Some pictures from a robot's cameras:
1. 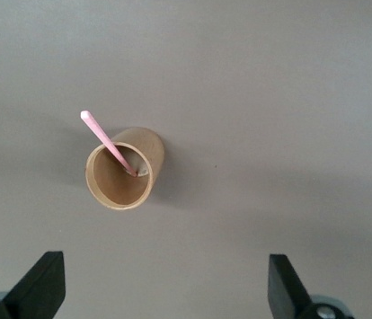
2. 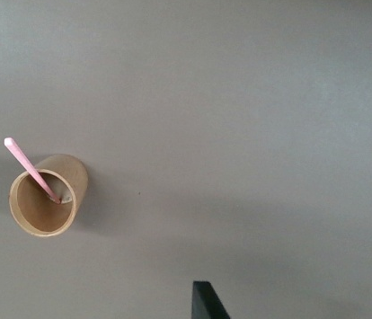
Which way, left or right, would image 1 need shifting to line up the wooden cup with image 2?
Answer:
Left
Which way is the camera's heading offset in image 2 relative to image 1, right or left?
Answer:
Right
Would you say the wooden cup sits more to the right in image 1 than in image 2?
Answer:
Yes
